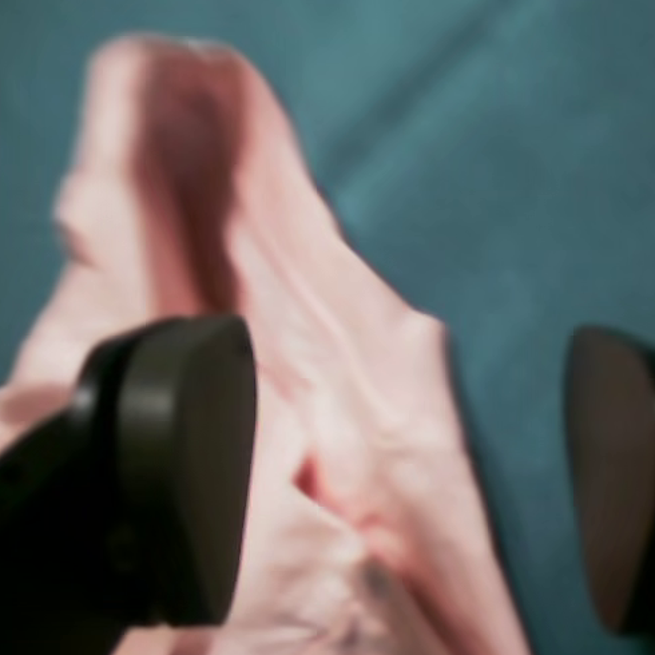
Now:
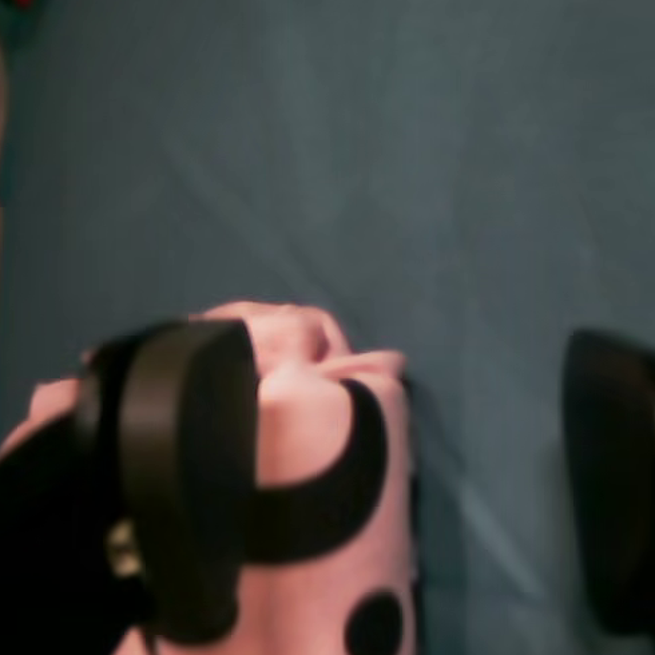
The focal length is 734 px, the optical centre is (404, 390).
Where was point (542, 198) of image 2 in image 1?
[20, 326]
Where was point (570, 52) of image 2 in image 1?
[10, 265]
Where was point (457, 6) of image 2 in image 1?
out of view
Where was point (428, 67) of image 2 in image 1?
out of view
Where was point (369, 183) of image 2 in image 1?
out of view
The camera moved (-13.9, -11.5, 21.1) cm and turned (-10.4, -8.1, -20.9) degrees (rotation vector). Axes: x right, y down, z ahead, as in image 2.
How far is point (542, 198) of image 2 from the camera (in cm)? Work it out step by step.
In image 1: (20, 326)
Lens distortion: small
Without the rotation = (20, 326) rotated by (10.4, 8.1, 20.9) degrees = (198, 83)
Parallax in x = 198 - 542 = -344 px
Pixels from centre = 198 - 404 = -206 px
Depth = (focal length * move right - pixels from centre * move ahead) / parallax = (734 * (-13.9) - (-206) * 21.1) / (-344) = (-10202.6 - (-4346.6)) / (-344) = -5856 / (-344) = 17.0 cm
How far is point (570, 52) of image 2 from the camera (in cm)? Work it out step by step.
In image 1: (10, 265)
Lens distortion: small
Without the rotation = (10, 265) rotated by (10.4, 8.1, 20.9) degrees = (206, 19)
Parallax in x = 206 - 570 = -364 px
Pixels from centre = 206 - 404 = -198 px
Depth = (focal length * move right - pixels from centre * move ahead) / parallax = (734 * (-13.9) - (-198) * 21.1) / (-364) = (-10202.6 - (-4177.8)) / (-364) = -6024.8 / (-364) = 16.6 cm
